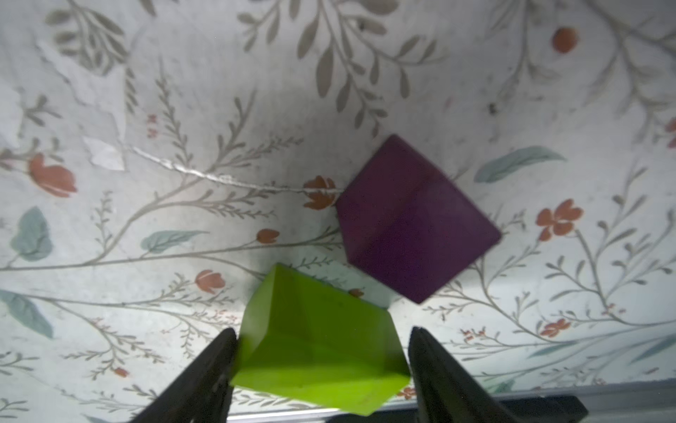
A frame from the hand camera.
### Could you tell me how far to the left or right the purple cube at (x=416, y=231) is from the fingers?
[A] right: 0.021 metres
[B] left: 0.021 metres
A

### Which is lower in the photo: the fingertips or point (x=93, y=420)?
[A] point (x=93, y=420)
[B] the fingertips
A

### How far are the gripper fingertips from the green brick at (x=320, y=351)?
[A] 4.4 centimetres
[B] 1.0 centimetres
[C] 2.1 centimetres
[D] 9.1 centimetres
C

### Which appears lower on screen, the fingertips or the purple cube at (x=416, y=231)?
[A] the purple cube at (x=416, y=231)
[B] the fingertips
B

